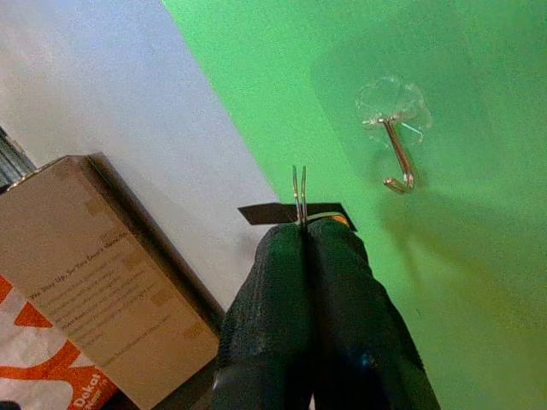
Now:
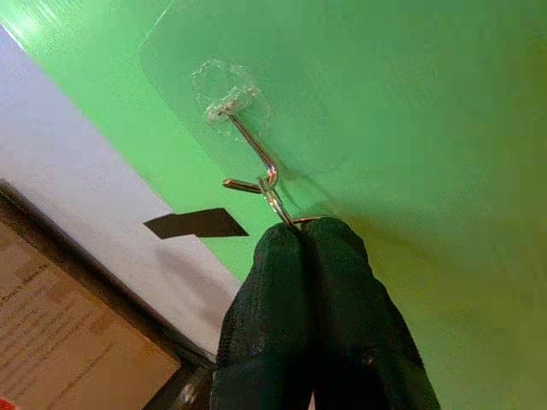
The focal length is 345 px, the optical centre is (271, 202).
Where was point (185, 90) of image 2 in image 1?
[348, 98]
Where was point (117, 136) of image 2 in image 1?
[252, 128]
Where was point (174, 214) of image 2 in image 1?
[278, 203]
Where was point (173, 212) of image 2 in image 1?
[277, 201]
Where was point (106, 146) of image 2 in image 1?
[234, 135]
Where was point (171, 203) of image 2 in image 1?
[279, 193]
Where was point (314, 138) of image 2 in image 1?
[468, 153]
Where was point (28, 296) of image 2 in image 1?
[107, 259]
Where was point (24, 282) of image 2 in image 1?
[106, 246]
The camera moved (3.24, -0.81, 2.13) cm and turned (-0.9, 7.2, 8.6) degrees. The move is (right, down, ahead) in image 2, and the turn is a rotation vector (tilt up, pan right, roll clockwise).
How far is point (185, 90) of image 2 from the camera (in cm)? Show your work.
Same point in image 1: (348, 98)
Lens distortion: small
Without the rotation = (348, 98) rotated by (0.9, -7.2, -8.6) degrees = (287, 87)
Disparity in x = 287 - 185 = 102 px
Pixels from centre = 287 - 271 = 16 px
Depth = (focal length × move right - pixels from centre × move ahead) / disparity = (345 × 3.24 - 16 × 2.13) / 102 = (1117.8 - 34.08) / 102 = 1083.72 / 102 = 10.6 cm
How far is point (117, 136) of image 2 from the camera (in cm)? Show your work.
Same point in image 1: (252, 128)
Lens distortion: small
Without the rotation = (252, 128) rotated by (0.9, -7.2, -8.6) degrees = (196, 128)
Disparity in x = 196 - 117 = 79 px
Pixels from centre = 196 - 271 = -75 px
Depth = (focal length × move right - pixels from centre × move ahead) / disparity = (345 × 3.24 - (-75) × 2.13) / 79 = (1117.8 - (-159.75)) / 79 = 1277.55 / 79 = 16.2 cm
